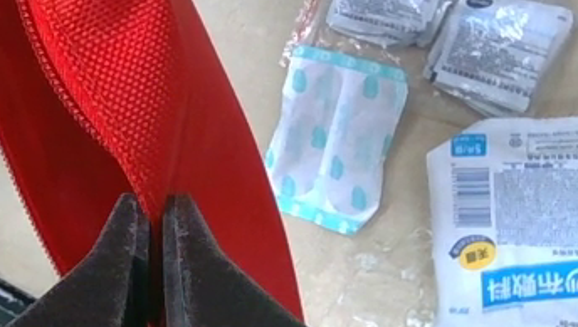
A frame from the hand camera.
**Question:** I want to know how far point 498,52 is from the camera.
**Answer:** Depth: 36 cm.

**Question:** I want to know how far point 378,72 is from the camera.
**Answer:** Depth: 37 cm.

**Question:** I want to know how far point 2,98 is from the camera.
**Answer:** Depth: 15 cm.

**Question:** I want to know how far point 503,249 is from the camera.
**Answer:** Depth: 36 cm.

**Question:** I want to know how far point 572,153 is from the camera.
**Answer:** Depth: 35 cm.

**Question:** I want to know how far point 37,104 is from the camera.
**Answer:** Depth: 15 cm.

